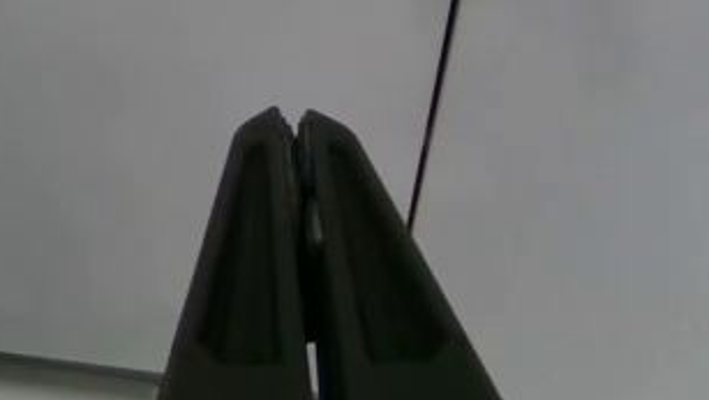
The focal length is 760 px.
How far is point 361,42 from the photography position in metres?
0.396

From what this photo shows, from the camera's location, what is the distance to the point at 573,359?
60.3 cm

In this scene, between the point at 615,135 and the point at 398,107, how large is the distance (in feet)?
0.390

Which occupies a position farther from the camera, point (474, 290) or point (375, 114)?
point (474, 290)

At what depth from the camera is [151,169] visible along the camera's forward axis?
0.475m

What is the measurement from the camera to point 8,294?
593 mm

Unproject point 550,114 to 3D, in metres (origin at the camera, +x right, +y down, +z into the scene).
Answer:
(0.104, -0.047, 0.427)

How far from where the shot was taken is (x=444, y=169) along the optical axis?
0.461 m

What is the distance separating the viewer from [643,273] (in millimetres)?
522

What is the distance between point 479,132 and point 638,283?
17.3cm

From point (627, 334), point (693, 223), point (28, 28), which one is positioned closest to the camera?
point (28, 28)

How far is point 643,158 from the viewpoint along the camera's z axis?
1.470 feet

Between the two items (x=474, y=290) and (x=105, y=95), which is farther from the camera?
(x=474, y=290)

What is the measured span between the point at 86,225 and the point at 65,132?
90 mm

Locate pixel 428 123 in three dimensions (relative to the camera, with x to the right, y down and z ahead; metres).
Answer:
(0.040, -0.044, 0.438)

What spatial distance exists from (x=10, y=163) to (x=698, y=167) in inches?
16.62

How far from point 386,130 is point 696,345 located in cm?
29.7

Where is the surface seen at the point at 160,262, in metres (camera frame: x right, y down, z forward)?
(-0.144, 0.047, 0.546)

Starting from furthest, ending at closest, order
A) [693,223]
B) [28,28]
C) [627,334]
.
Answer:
[627,334], [693,223], [28,28]

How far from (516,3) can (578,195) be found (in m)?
0.144

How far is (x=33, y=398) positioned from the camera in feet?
2.433

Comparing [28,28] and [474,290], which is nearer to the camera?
[28,28]

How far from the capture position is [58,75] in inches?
16.60
